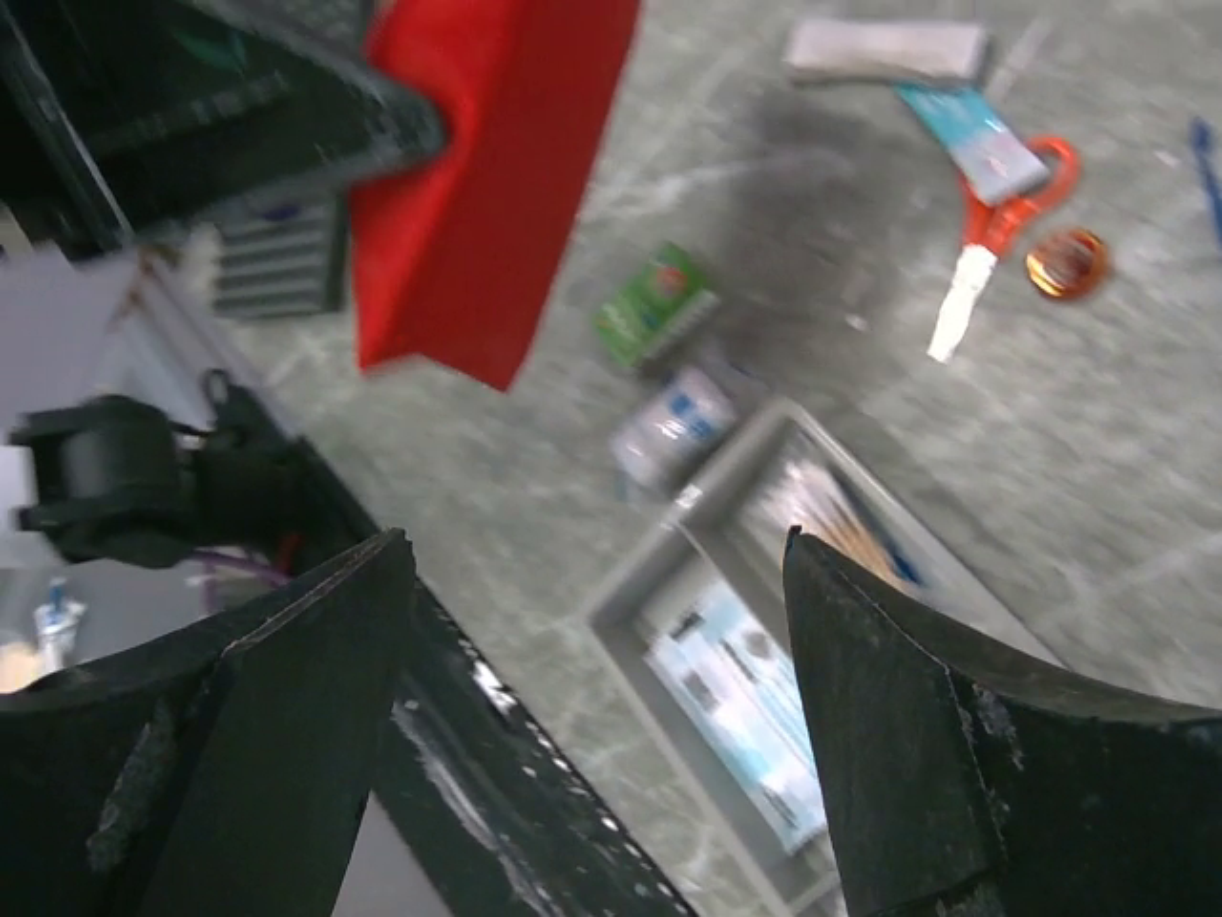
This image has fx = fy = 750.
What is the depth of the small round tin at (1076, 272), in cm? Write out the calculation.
True size: about 2.7 cm
Edges: (1044, 239), (1095, 291)
Apparent size = sqrt((1095 - 1044)^2 + (291 - 239)^2) = 73 px
Depth = focal length * true size / apparent size = 750 * 2.7 / 73 = 27.7 cm
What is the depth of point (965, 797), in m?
0.070
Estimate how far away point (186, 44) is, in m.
0.183
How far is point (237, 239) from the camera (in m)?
0.543
